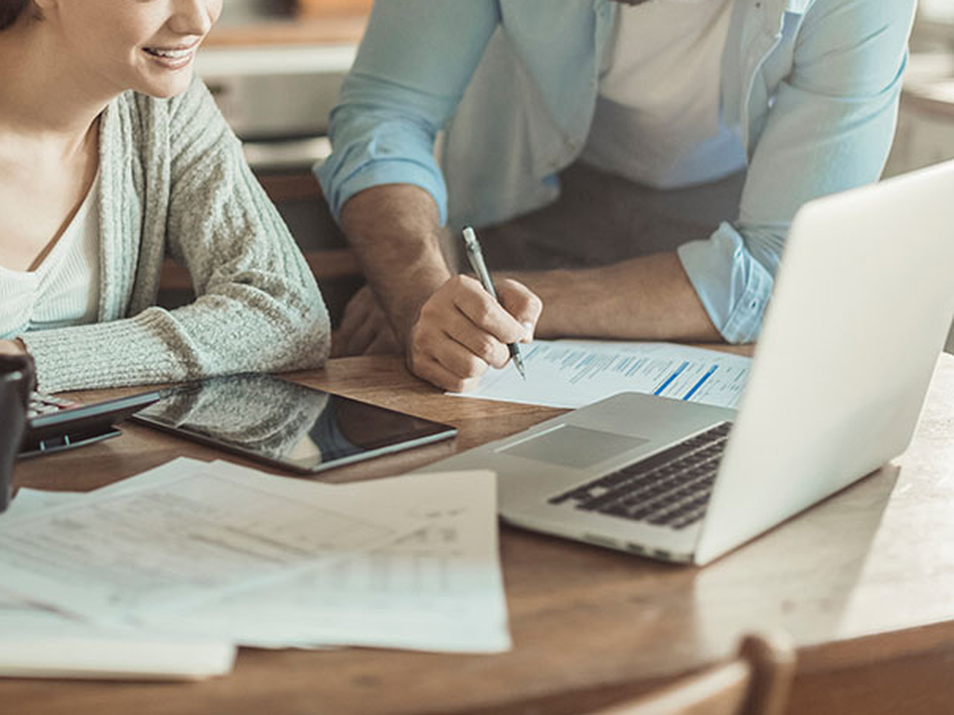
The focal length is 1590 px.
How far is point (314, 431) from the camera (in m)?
1.226
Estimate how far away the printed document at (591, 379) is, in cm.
140.9
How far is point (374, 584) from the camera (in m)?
0.902
